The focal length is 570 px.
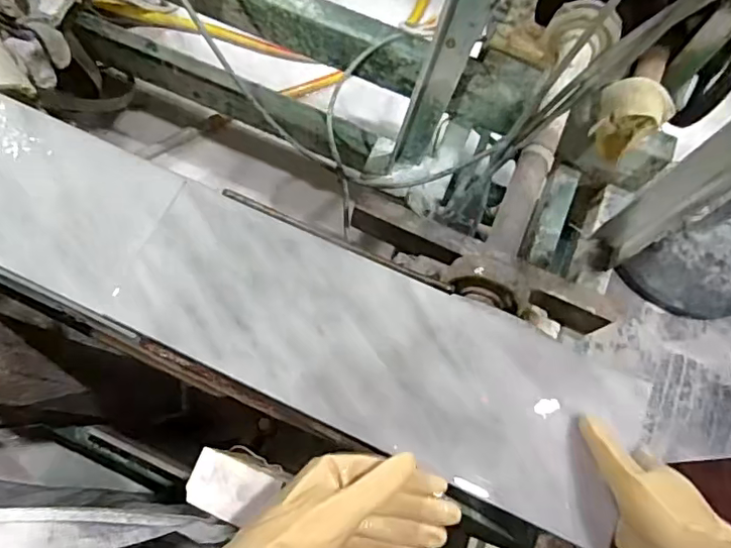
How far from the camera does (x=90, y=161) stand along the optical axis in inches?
20.85

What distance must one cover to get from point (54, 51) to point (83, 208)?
26.7 cm

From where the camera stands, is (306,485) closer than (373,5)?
Yes

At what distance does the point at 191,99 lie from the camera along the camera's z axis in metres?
1.324

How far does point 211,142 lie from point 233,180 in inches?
4.04

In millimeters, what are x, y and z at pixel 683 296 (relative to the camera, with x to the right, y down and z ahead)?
(714, 55, 1396)

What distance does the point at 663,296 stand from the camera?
1403 mm

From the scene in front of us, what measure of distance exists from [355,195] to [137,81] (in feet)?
2.396

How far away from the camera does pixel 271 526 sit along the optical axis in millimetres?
364

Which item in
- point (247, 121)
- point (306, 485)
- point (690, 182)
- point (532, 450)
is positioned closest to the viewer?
point (306, 485)

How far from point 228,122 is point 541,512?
3.770 feet

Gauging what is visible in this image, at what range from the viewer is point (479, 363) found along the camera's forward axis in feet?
1.634

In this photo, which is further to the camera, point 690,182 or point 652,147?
point 652,147

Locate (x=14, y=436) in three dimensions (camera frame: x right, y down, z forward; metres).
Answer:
(-0.696, 0.321, 1.049)

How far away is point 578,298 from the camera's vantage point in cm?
88.1

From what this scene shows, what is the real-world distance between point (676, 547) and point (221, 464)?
0.336 metres

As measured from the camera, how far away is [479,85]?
97.9 centimetres

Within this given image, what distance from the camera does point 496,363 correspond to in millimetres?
500

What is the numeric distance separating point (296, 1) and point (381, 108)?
1.598ft

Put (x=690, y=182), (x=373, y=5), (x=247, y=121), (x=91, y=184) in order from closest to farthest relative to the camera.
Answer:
1. (x=91, y=184)
2. (x=690, y=182)
3. (x=247, y=121)
4. (x=373, y=5)

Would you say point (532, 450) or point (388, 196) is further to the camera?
point (388, 196)

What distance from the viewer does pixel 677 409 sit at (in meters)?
1.332

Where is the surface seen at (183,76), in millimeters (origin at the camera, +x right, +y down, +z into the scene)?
(-422, -451, 1295)
